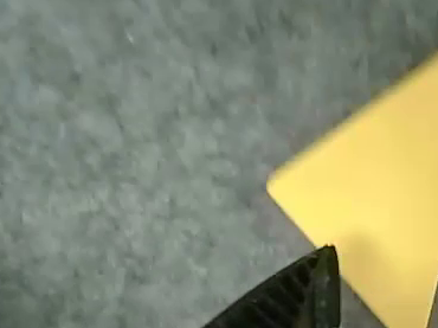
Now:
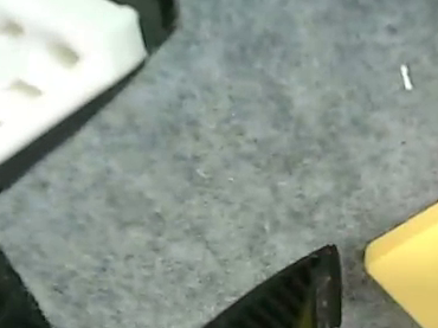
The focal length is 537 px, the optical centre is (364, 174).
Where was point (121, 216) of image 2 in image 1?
[34, 69]
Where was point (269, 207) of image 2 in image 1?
[186, 89]
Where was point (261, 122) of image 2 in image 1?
out of view
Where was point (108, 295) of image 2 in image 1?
out of view
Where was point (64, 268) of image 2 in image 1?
out of view
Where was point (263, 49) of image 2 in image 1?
out of view
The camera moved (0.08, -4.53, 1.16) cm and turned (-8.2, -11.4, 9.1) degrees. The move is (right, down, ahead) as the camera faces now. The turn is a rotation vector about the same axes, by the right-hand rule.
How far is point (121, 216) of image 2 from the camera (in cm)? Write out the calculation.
Same point in image 1: (34, 69)
Lens distortion: small
Corrected for the turn = (34, 69) rotated by (8.2, 11.4, -9.1) degrees = (142, 44)
Disparity in y = 44 − 216 = -172 px
Pixels from centre = 44 − 174 = -130 px
Depth = (focal length × move down − pixels from centre × move ahead) ÷ disparity = (537 × (-4.53) − (-130) × 1.16) ÷ (-172) = (-2432.61 − (-150.8)) ÷ (-172) = -2281.81 ÷ (-172) = 13.3 cm
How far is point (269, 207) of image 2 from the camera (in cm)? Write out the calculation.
Same point in image 1: (186, 89)
Lens distortion: small
Corrected for the turn = (186, 89) rotated by (8.2, 11.4, -9.1) degrees = (278, 35)
Disparity in y = 35 − 207 = -172 px
Pixels from centre = 35 − 174 = -139 px
Depth = (focal length × move down − pixels from centre × move ahead) ÷ disparity = (537 × (-4.53) − (-139) × 1.16) ÷ (-172) = (-2432.61 − (-161.24)) ÷ (-172) = -2271.37 ÷ (-172) = 13.2 cm
